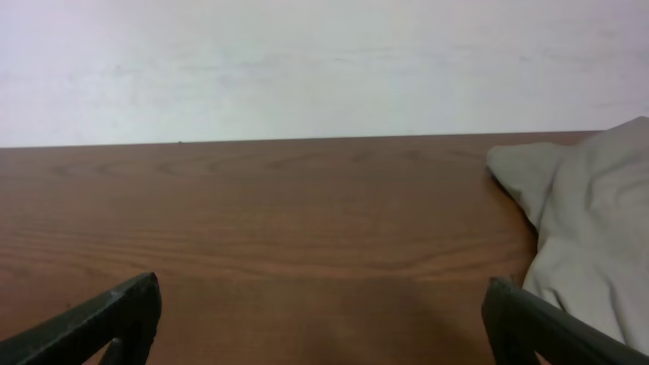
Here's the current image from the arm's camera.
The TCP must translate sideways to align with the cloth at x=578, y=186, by 268 mm right.
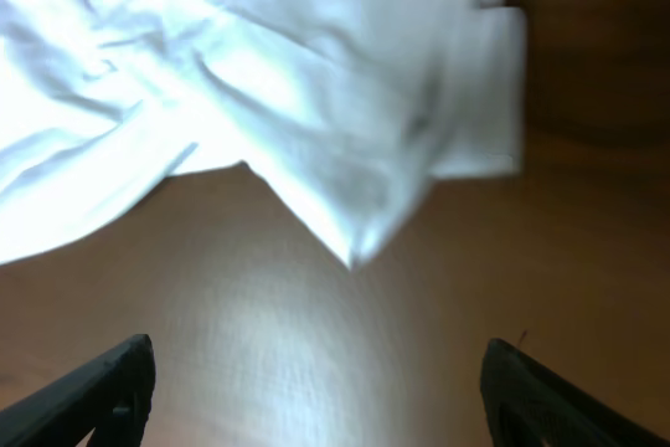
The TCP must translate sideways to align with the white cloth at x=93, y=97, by 124 mm left.
